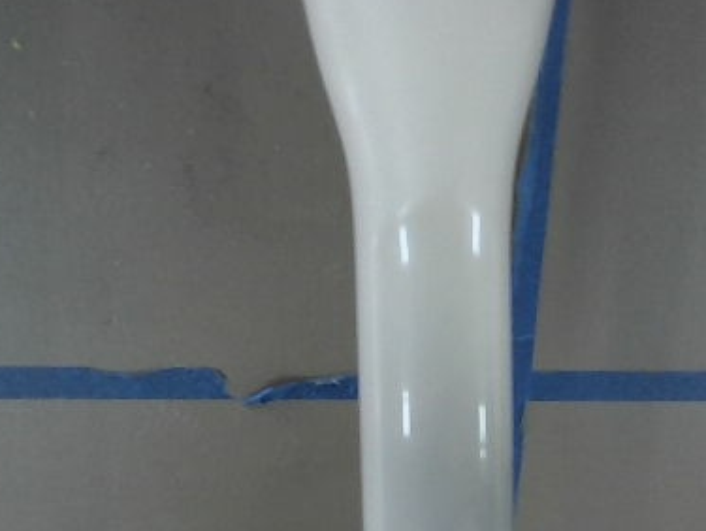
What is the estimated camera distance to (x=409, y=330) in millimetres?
128

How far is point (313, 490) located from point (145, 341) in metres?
0.07

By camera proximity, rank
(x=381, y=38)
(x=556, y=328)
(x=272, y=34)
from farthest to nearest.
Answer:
(x=556, y=328) → (x=272, y=34) → (x=381, y=38)

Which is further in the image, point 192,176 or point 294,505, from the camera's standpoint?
point 294,505

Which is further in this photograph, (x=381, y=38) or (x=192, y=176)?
(x=192, y=176)

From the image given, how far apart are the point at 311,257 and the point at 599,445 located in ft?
0.35

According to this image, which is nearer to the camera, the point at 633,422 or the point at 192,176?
the point at 192,176

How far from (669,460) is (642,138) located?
10.1 centimetres

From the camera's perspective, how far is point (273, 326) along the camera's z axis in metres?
0.24

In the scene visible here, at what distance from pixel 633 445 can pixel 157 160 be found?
0.16 m

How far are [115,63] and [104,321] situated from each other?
0.07 meters

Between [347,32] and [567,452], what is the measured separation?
0.17 metres

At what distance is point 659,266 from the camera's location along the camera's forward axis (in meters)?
0.24

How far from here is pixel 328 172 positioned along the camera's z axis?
0.760 feet

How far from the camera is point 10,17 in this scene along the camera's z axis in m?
0.22

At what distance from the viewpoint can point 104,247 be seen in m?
0.23

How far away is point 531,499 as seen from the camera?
26.6 cm

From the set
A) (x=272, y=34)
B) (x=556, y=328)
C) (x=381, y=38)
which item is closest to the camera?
(x=381, y=38)

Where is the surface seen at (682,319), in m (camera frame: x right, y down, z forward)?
(0.095, 0.016, 0.250)

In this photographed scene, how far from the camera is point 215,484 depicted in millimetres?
259

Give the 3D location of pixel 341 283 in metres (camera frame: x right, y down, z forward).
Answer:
(-0.003, 0.005, 0.241)

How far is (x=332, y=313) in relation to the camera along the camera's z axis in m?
0.24

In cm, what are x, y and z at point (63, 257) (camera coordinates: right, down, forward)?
(-7.7, -0.2, 23.5)
